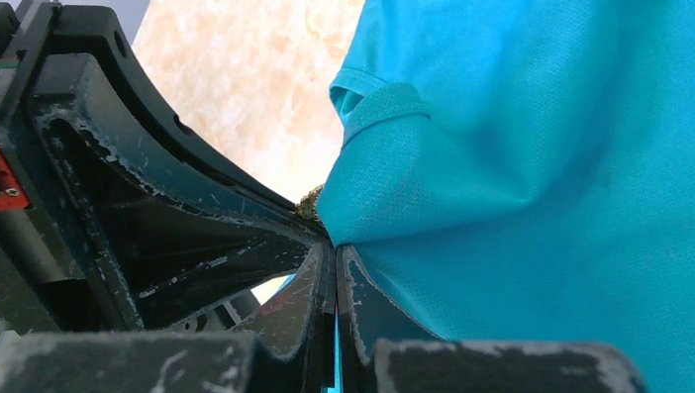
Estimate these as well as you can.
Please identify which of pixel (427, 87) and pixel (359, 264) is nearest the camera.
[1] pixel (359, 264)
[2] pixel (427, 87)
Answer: [1]
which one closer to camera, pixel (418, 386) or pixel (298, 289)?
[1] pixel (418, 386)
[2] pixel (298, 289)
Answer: [1]
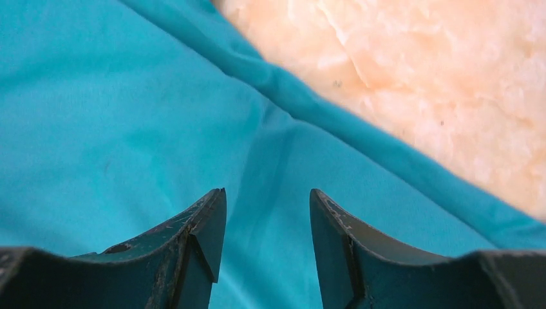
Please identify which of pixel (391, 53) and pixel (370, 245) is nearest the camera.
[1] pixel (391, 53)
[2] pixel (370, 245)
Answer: [2]
